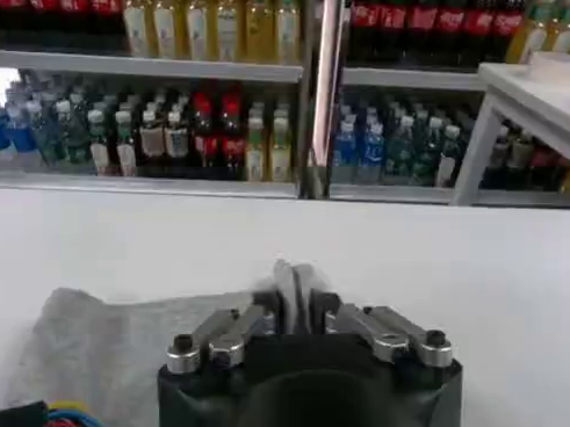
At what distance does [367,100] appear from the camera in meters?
1.047

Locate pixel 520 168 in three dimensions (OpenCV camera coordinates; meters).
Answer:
(0.661, -0.125, 1.068)

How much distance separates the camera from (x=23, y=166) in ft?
3.340

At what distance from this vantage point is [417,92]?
1.034 metres

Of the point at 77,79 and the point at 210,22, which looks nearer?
the point at 210,22

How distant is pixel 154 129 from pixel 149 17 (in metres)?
0.254

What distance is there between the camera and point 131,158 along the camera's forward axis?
97.9 cm

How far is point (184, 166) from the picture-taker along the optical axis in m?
1.003

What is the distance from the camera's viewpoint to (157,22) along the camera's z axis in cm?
89.9

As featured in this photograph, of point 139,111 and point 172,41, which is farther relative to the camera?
point 139,111

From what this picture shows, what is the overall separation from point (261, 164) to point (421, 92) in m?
0.474

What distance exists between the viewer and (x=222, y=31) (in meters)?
0.901

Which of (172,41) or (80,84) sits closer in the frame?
(172,41)

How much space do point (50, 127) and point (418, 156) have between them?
96.4 cm

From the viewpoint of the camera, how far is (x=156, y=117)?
989mm

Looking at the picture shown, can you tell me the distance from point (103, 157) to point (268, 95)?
0.458m

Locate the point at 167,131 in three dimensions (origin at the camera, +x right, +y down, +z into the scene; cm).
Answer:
(-29.8, -20.7, 98.0)

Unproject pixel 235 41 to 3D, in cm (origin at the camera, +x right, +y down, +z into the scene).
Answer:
(-11.8, -40.6, 91.1)

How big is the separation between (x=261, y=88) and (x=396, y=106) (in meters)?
0.361

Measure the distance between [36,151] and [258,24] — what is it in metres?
0.664

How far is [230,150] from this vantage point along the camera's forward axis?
0.999 metres
